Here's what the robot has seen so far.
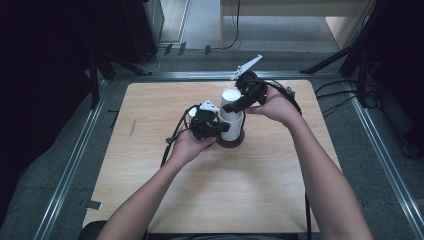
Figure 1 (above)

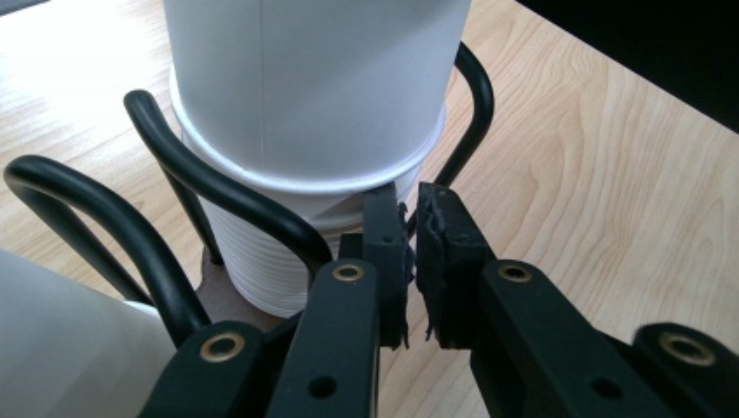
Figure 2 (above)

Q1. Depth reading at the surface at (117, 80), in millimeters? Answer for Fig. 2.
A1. 249 millimeters

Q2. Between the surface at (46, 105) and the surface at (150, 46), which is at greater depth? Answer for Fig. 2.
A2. The surface at (150, 46)

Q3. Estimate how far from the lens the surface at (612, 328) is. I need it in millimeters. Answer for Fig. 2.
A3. 223 millimeters

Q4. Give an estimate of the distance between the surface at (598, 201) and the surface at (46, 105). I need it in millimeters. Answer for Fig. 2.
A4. 372 millimeters

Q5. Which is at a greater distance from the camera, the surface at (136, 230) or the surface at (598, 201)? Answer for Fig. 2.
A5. The surface at (598, 201)

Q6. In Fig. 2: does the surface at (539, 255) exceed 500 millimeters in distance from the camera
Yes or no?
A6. No

